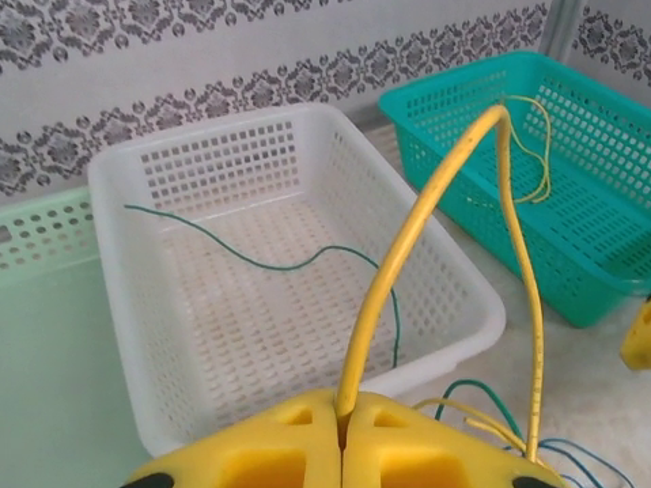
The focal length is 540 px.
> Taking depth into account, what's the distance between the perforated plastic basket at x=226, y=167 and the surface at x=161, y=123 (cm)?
It comes to 11.0 cm.
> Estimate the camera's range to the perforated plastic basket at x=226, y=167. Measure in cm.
Roughly 58.0 cm.
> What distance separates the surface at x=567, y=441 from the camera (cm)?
It's 42.7 cm away.
